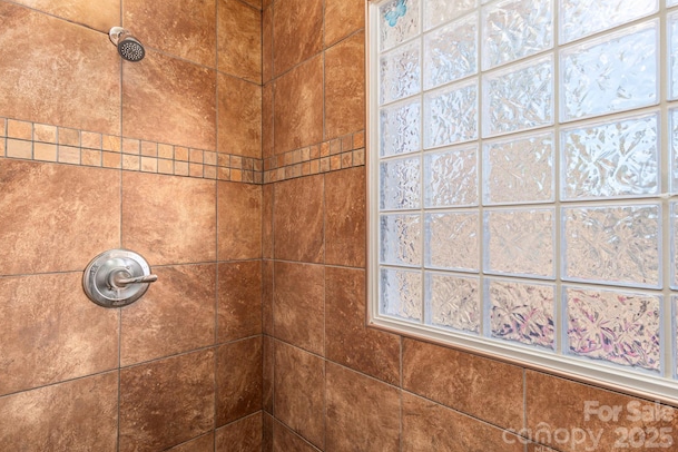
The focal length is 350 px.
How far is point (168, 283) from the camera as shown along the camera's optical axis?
1.32 metres

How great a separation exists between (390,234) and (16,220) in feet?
3.64

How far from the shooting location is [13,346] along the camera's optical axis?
103cm

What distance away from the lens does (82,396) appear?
3.73 feet

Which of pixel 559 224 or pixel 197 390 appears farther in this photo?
pixel 197 390

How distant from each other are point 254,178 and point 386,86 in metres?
0.73

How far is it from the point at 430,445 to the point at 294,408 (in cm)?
63

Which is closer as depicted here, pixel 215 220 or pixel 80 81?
pixel 80 81

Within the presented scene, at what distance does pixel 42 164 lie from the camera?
108cm

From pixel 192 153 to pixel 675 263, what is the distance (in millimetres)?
1453

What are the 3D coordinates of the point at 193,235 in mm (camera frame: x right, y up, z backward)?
(-571, -38, -1381)

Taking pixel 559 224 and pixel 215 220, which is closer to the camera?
pixel 559 224

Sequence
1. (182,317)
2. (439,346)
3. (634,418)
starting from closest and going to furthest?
1. (634,418)
2. (439,346)
3. (182,317)

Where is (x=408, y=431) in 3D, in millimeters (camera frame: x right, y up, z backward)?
(203, -604, -1022)

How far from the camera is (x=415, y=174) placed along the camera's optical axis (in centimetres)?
106

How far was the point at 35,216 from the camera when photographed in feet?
3.48

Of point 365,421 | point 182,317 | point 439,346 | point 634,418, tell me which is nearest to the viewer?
point 634,418

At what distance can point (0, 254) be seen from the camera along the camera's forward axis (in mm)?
1010

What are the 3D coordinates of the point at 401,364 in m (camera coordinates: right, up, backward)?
(0.19, -0.41, -1.04)

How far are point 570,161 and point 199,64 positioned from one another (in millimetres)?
1337

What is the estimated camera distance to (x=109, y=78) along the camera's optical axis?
120cm

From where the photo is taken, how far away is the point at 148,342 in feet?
4.17

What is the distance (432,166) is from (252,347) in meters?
1.11
